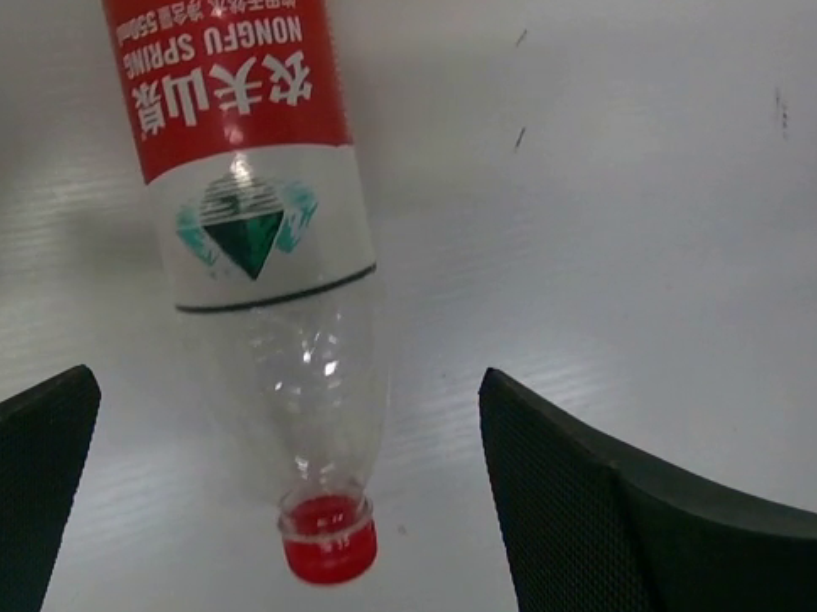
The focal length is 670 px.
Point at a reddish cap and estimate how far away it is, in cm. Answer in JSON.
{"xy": [331, 540], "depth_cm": 21.4}
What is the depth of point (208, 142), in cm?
17.1
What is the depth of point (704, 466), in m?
0.293
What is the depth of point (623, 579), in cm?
7.7
